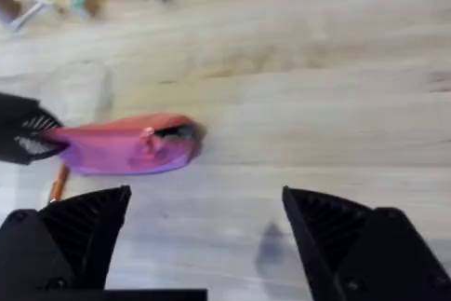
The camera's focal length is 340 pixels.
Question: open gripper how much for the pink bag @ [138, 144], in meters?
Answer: It's about 0.08 m across.

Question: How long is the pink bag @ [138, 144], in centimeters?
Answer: Roughly 20 cm.

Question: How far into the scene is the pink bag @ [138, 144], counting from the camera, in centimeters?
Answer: Estimated at 43 cm.

